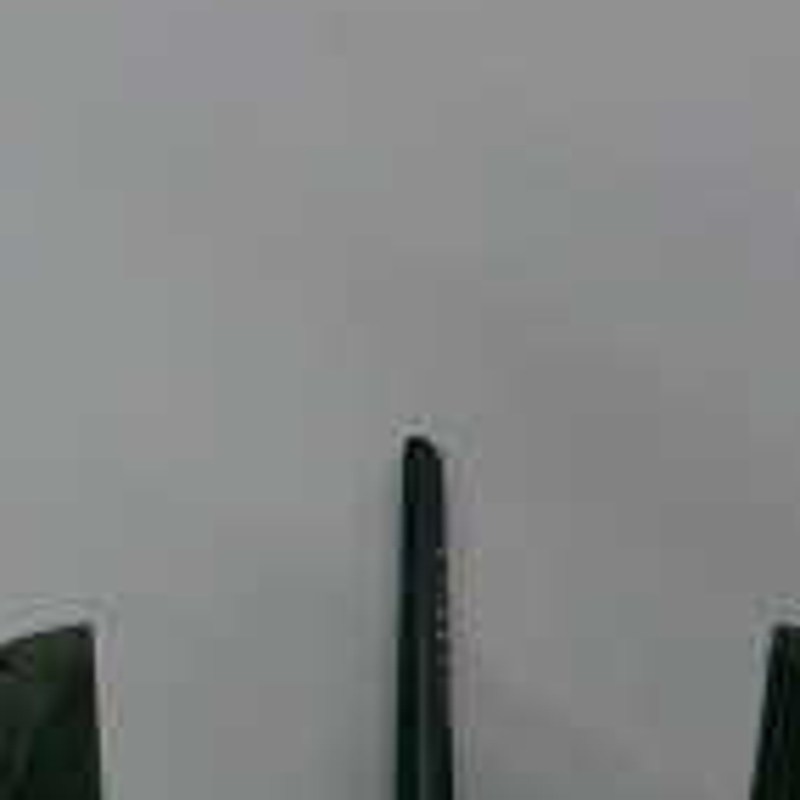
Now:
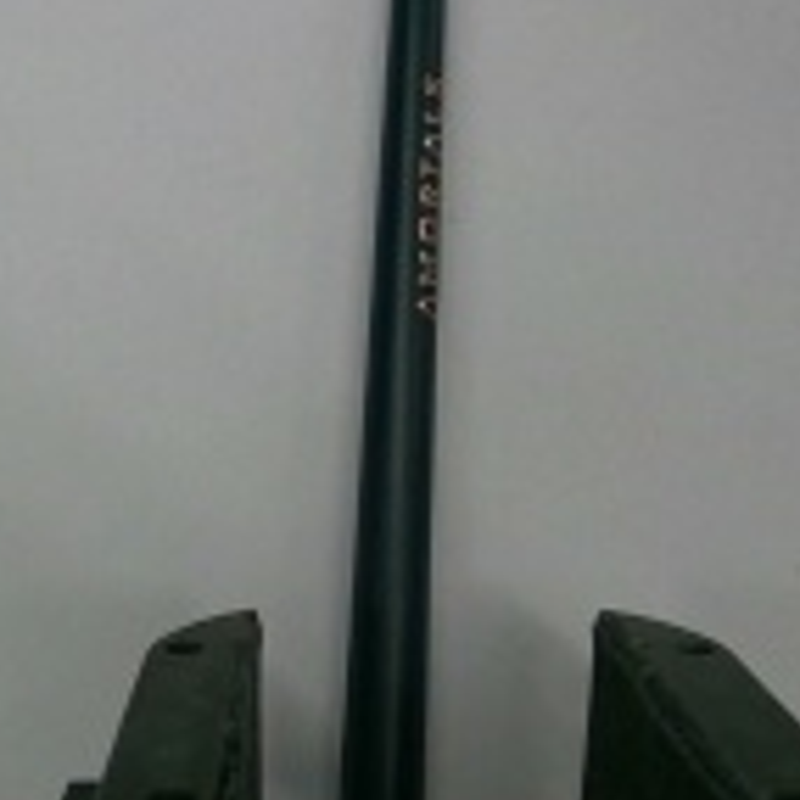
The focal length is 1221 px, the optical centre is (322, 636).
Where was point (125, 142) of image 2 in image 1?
[137, 628]
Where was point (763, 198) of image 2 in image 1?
[647, 623]
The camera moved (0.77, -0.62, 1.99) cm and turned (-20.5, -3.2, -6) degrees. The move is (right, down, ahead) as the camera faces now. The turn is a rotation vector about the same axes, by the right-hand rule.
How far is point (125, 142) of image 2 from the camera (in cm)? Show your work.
Same point in image 1: (137, 628)
Lens distortion: small
Corrected for the turn = (137, 628) rotated by (20.5, 3.2, 6) degrees = (222, 155)
Shift in x = 222 - 125 = 97 px
Pixels from centre = 222 - 322 = -100 px
Depth = (focal length · move right - pixels from centre · move ahead) / shift = (1221 · 0.77 - (-100) · 1.99) / 97 = (940.17 - (-199)) / 97 = 1139.17 / 97 = 11.7 cm
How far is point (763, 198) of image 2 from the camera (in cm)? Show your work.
Same point in image 1: (647, 623)
Lens distortion: small
Corrected for the turn = (647, 623) rotated by (20.5, 3.2, 6) degrees = (770, 203)
Shift in x = 770 - 763 = 7 px, too small to triangulate
Depth ≈ 11.8 cm
